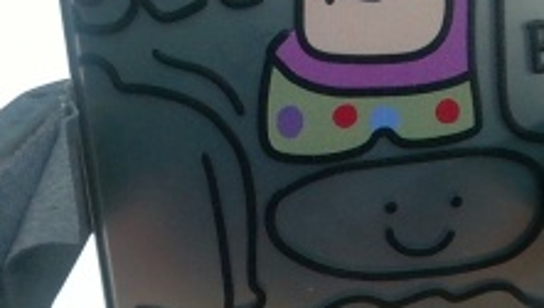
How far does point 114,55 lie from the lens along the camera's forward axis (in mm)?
73

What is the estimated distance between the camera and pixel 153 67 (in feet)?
0.24

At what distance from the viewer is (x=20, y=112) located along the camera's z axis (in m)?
0.08

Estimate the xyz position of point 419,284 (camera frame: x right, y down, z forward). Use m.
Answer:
(0.023, 0.020, 0.083)

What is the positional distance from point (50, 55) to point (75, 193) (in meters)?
0.20

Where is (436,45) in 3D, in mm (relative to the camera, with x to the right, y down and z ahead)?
(23, -15, 74)

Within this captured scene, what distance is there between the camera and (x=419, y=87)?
0.246 ft

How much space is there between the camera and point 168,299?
0.08 m

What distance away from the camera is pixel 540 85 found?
76 millimetres

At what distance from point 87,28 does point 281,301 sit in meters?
0.05

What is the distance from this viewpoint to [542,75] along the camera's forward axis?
76 mm

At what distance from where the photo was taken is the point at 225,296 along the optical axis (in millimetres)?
82

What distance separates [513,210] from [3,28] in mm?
263

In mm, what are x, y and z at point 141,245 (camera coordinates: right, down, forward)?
(-19, 13, 80)

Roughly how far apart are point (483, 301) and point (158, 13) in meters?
0.07

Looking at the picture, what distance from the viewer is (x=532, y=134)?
7.8 cm
